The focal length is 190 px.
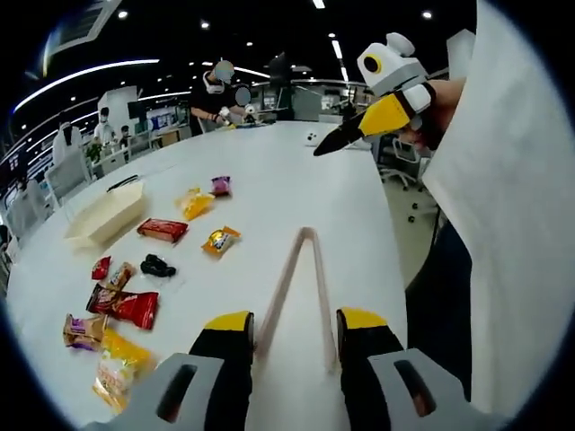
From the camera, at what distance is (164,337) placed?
0.10 meters

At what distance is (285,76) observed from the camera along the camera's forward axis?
161.2cm

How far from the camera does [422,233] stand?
4.495 feet

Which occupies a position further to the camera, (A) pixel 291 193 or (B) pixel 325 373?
(A) pixel 291 193

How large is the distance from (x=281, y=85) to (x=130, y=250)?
7.095ft

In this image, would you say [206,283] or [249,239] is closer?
[206,283]

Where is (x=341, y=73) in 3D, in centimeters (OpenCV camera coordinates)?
(148.7, -438.9, 416.5)

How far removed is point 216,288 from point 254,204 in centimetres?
15.1

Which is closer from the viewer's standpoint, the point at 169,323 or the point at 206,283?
the point at 169,323

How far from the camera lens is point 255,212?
25.7cm

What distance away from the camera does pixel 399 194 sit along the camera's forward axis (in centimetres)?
200.9

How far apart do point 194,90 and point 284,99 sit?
1.03 m

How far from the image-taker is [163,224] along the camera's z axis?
0.693 ft

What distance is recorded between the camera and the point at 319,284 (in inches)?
6.17

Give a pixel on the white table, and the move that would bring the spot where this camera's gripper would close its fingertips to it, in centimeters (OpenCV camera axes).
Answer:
[296,171], offset (1.5, -16.1, 27.3)

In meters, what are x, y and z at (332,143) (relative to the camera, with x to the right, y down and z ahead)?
(0.051, -0.098, 0.216)

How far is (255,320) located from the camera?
0.13 meters

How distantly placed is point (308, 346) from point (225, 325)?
0.200 ft
